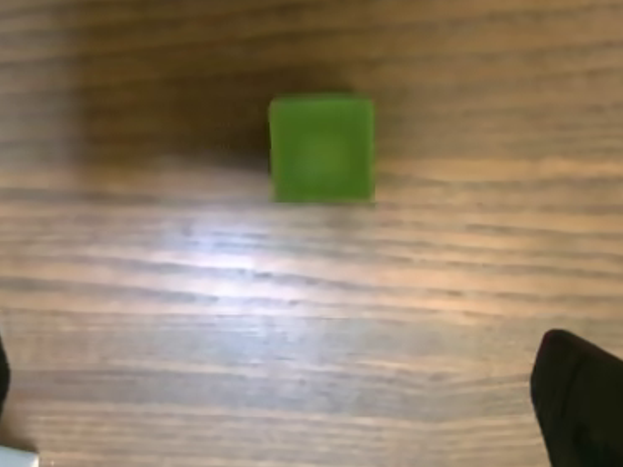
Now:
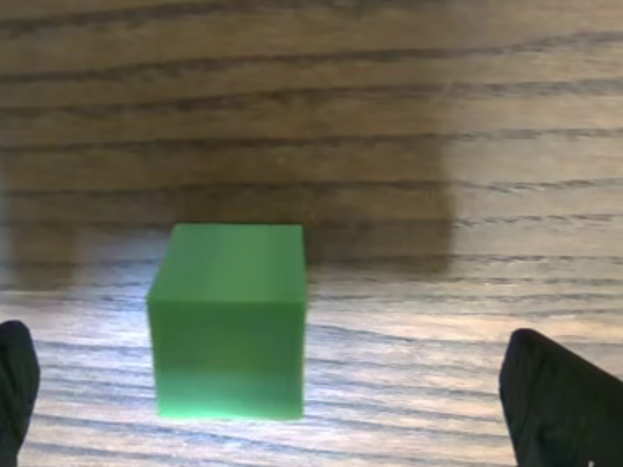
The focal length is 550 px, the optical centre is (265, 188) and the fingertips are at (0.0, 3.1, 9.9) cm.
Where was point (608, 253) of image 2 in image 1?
[577, 102]
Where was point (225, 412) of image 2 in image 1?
[320, 195]
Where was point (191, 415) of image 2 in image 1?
[297, 199]
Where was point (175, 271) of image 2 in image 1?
[281, 103]
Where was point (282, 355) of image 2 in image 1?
[355, 148]
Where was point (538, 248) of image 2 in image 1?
[525, 102]
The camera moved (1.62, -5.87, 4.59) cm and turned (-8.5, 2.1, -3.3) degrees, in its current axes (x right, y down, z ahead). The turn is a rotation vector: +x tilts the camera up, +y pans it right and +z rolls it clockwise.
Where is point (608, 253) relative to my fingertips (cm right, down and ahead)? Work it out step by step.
Match in image 1: (577, 102)
Lens distortion: small
Without the rotation = (577, 102) rotated by (8.5, -2.1, 3.3) degrees = (567, 37)
Parallax in y = 37 - 253 = -216 px
Pixels from centre = 37 - 188 = -151 px
Depth = (focal length × move down - pixels from centre × move ahead) / parallax = (550 × (-5.87) - (-151) × 4.59) / (-216) = (-3228.5 - (-693.09)) / (-216) = -2535.41 / (-216) = 11.7 cm
Right of the camera = (x - centre x) × depth / focal length = (608 - 265) × 11.7 / 550 = 7.3 cm
Down from the camera = (y - centre y) × depth / focal length = (253 - 188) × 11.7 / 550 = 1.4 cm
From the fingertips = (right, down, depth) - fingertips = (7.3, 1.4, 11.7) - (0.0, 3.1, 9.9) = (7.3, -1.7, 1.8) cm
Between the fingers? no
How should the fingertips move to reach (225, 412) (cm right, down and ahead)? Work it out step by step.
Match in image 1: (320, 195)
Lens distortion: small
Without the rotation = (320, 195) rotated by (8.5, -2.1, 3.3) degrees = (302, 116)
Parallax in y = 116 - 412 = -296 px
Pixels from centre = 116 - 188 = -72 px
Depth = (focal length × move down - pixels from centre × move ahead) / parallax = (550 × (-5.87) - (-72) × 4.59) / (-296) = (-3228.5 - (-330.48)) / (-296) = -2898.02 / (-296) = 9.8 cm
Right of the camera = (x - centre x) × depth / focal length = (225 - 265) × 9.8 / 550 = -0.7 cm
Down from the camera = (y - centre y) × depth / focal length = (412 - 188) × 9.8 / 550 = 4.0 cm
From the fingertips = (right, down, depth) - fingertips = (-0.7, 4.0, 9.8) - (0.0, 3.1, 9.9) = (-0.7, 0.9, -0.1) cm
Between the fingers? yes
